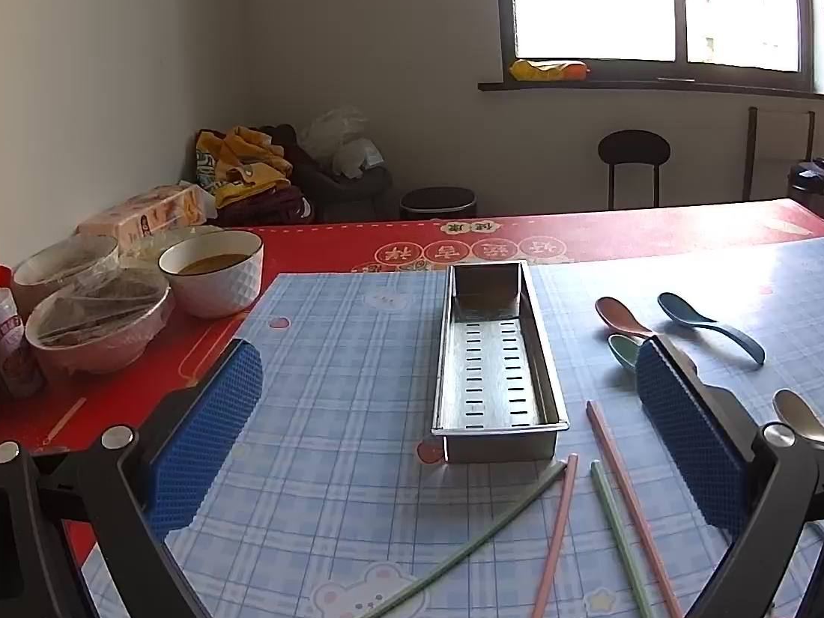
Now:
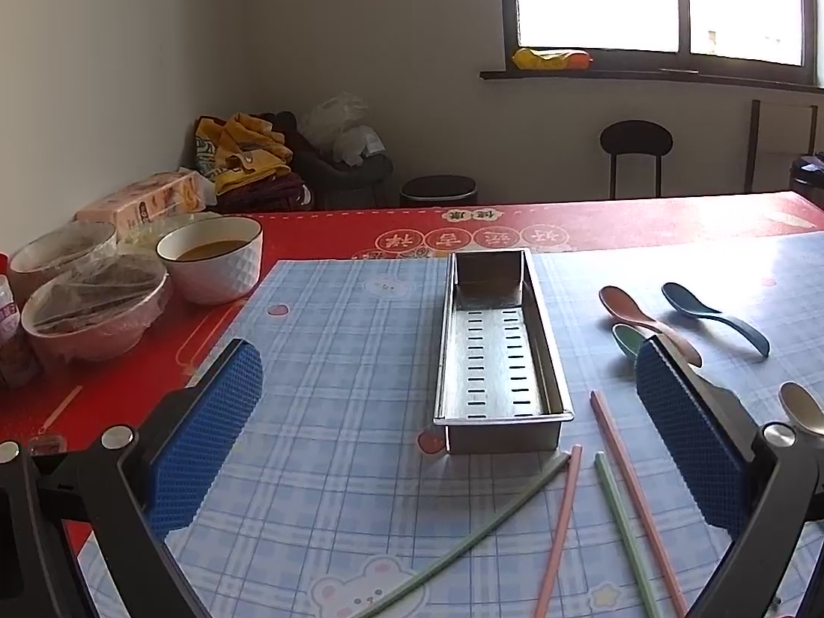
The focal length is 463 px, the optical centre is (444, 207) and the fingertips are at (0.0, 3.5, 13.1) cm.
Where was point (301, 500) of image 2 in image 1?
[303, 508]
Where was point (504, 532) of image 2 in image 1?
[501, 539]
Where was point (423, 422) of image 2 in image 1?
[422, 432]
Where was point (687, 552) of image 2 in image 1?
[682, 558]
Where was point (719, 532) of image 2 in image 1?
[715, 536]
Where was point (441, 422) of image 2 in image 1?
[439, 433]
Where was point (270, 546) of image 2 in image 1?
[273, 553]
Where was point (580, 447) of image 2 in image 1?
[576, 456]
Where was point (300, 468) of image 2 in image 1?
[302, 478]
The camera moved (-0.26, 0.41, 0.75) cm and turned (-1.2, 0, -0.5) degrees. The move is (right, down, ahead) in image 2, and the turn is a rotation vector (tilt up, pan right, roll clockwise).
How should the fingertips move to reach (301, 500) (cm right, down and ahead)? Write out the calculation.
Match in image 1: (303, 508)
Lens distortion: too large to triangulate
Estimated depth ≈ 26.3 cm
Right of the camera ≈ -9.9 cm
Down from the camera ≈ 20.3 cm
Offset = (right, down, depth) - fingertips = (-9.9, 20.3, 26.3) - (0.0, 3.5, 13.1) = (-9.9, 16.8, 13.2) cm
Between the fingers? no
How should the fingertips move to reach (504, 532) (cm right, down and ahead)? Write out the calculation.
Match in image 1: (501, 539)
Lens distortion: too large to triangulate
Estimated depth ≈ 23.7 cm
Right of the camera ≈ 3.8 cm
Down from the camera ≈ 20.4 cm
Offset = (right, down, depth) - fingertips = (3.8, 20.4, 23.7) - (0.0, 3.5, 13.1) = (3.8, 16.9, 10.6) cm
Between the fingers? no
